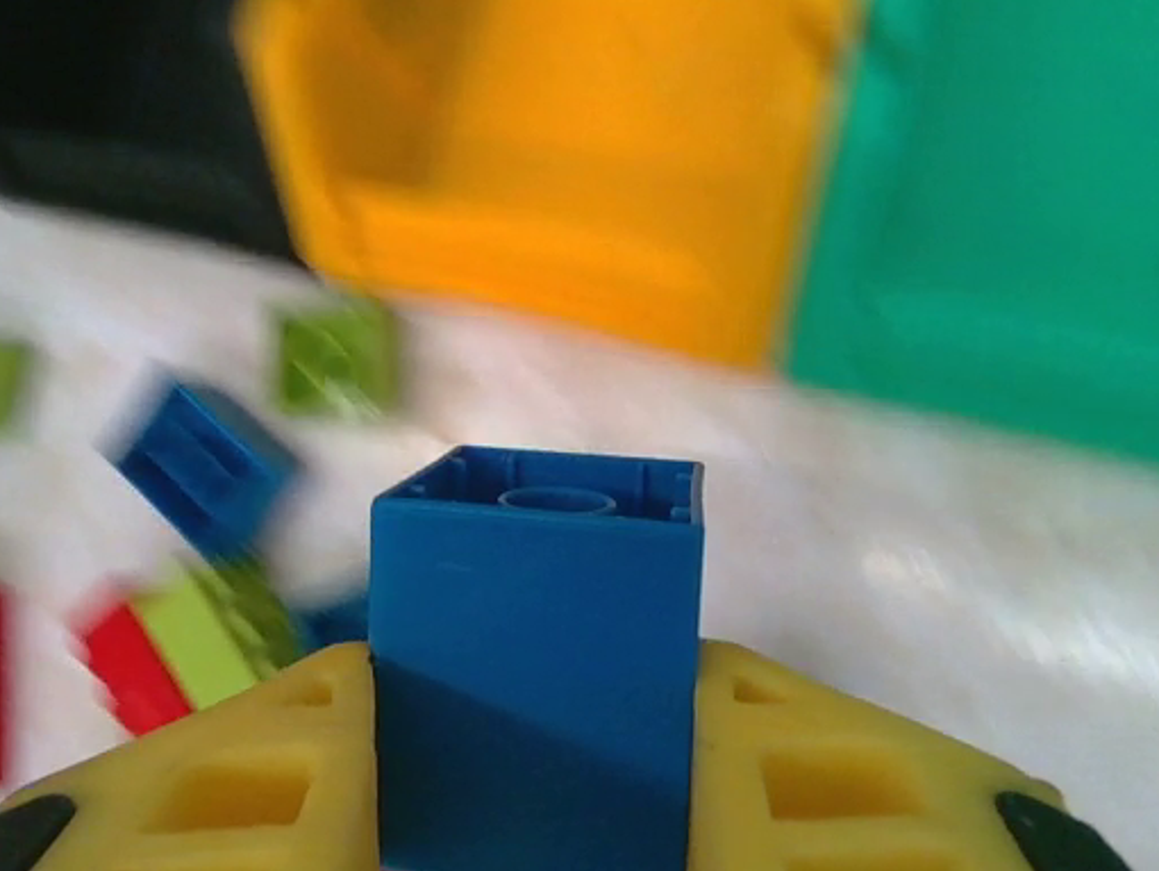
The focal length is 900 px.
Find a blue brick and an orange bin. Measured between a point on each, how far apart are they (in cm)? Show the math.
Blue brick: pixel (535, 574), depth ≈ 8.0 cm
Orange bin: pixel (539, 35), depth ≈ 25.7 cm
Difference across the image ≈ 11.3 cm
Depth difference = 25.7 − 8.0 = 17.7 cm
Total distance = √(difference across the image² + depth difference²) = √(11.3² + 17.7²) = 21.0 cm
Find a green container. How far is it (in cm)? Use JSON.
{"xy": [1023, 251], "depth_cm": 21.3}
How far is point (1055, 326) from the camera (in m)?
0.17
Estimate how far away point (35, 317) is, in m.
0.30
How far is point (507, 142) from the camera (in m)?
0.26
